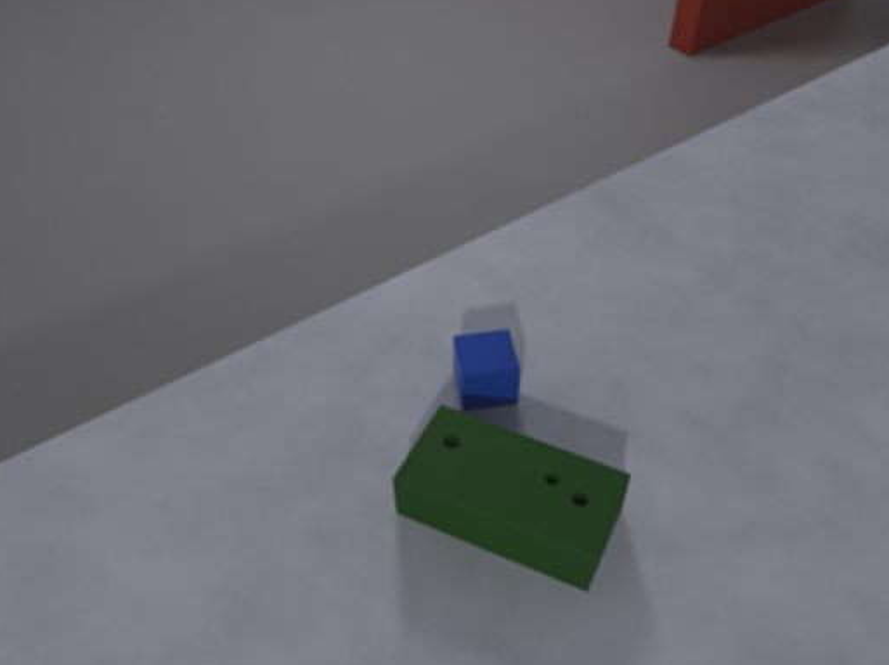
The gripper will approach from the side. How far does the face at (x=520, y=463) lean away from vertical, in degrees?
90
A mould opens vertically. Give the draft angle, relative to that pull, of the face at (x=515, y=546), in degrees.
0
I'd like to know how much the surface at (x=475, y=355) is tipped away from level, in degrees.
0
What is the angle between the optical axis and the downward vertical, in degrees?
45
